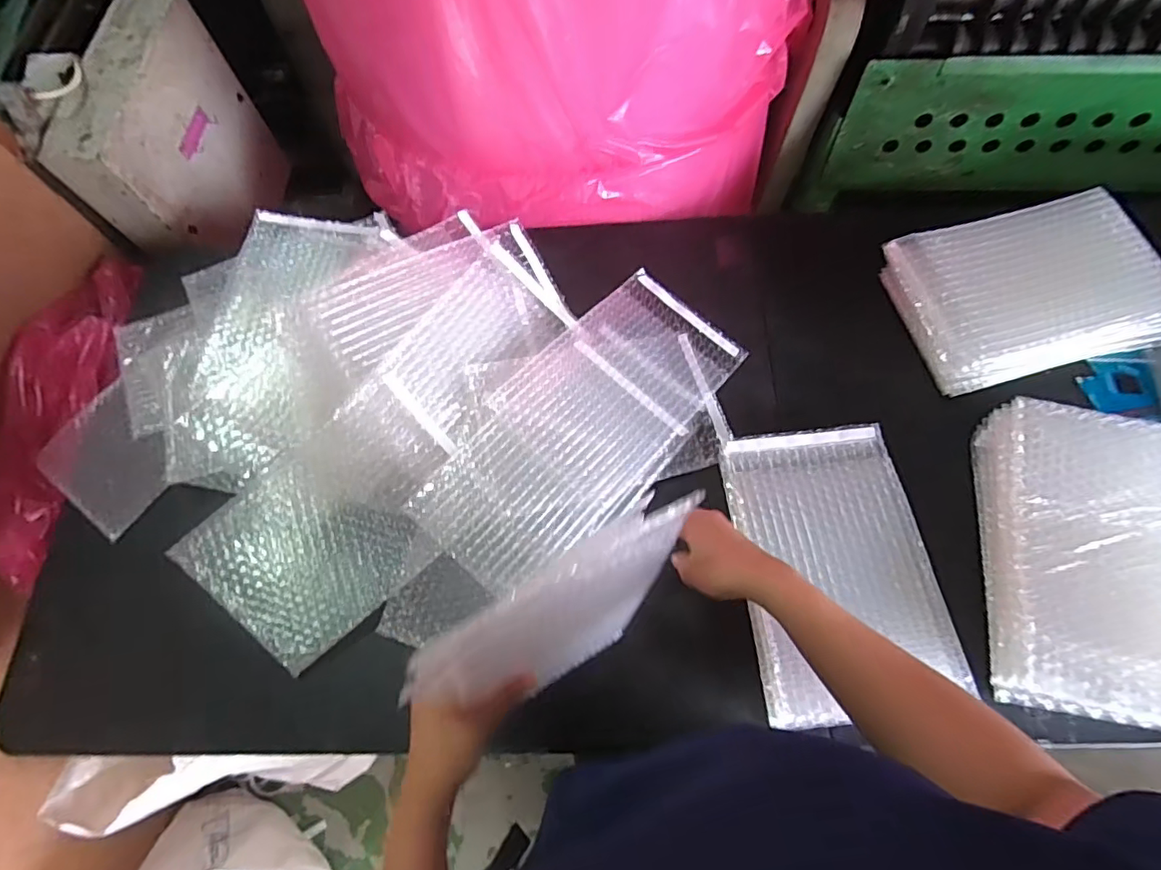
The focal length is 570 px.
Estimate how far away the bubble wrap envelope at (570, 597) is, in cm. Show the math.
Endpoints: (400, 697), (704, 497)
True span ≈ 29.5 cm
Span in pixels = √((704 - 400)² + (697 - 497)²) = 364 px
Distance from the camera = focal length · true span / span in pixels = 570 · 29.5 / 364 = 46.2 cm
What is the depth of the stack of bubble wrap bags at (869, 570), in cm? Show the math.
Endpoints: (790, 433), (844, 725)
True span ≈ 32.0 cm
Span in pixels = √((844 - 790)² + (725 - 433)²) = 297 px
Distance from the camera = focal length · true span / span in pixels = 570 · 32.0 / 297 = 61.4 cm
